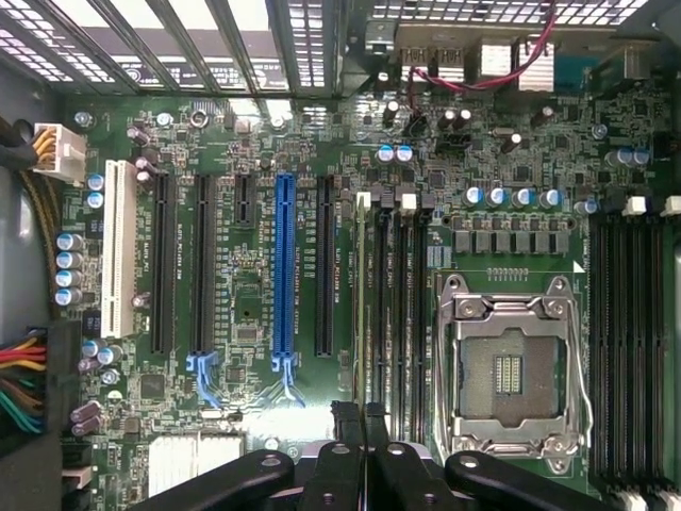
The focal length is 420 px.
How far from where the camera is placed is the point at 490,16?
0.181m

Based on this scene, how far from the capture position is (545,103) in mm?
223

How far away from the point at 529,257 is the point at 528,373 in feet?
0.199

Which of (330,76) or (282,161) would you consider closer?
(330,76)

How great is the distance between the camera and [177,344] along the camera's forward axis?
0.705 feet

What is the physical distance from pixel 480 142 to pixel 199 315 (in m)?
0.172

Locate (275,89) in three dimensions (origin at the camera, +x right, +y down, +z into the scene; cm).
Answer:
(-3.3, -8.7, 21.4)

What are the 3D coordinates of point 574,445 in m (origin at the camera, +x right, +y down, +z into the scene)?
(0.122, 0.096, 0.215)

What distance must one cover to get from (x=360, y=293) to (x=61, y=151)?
6.19 inches

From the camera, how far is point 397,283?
0.217m

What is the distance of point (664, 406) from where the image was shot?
0.718 feet

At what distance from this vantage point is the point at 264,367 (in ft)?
0.708

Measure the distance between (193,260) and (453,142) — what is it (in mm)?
147

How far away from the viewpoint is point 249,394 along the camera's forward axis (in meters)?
0.215

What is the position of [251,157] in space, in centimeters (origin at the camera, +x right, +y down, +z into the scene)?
(-4.6, -5.4, 21.9)

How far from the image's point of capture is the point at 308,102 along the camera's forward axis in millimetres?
221

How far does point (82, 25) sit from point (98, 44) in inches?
0.54

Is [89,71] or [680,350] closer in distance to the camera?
[89,71]

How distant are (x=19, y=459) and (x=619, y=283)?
28.9cm

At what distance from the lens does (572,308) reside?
218 mm

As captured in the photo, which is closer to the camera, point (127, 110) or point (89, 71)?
point (89, 71)
